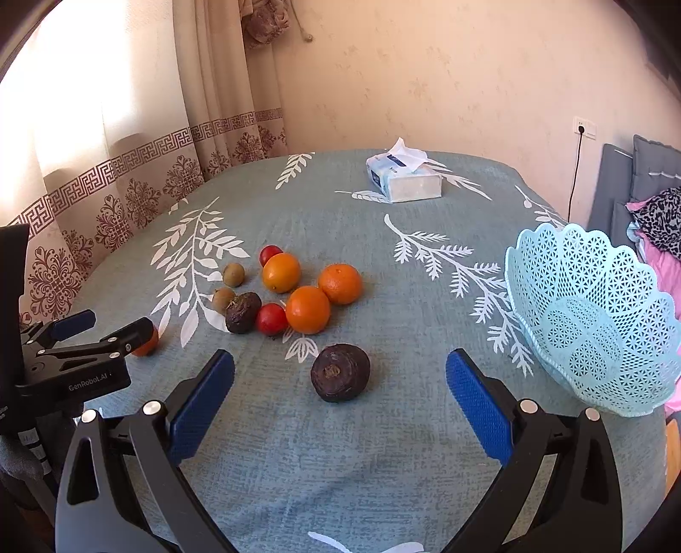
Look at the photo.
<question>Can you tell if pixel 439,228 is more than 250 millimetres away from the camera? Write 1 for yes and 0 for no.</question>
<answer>1</answer>
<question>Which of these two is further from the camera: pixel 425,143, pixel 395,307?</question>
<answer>Looks like pixel 425,143.</answer>
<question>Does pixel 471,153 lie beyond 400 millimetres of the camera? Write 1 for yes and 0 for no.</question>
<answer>1</answer>
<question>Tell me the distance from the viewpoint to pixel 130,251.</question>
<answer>It's about 355 millimetres away.</answer>
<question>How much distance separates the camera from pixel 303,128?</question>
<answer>Roughly 1066 millimetres.</answer>
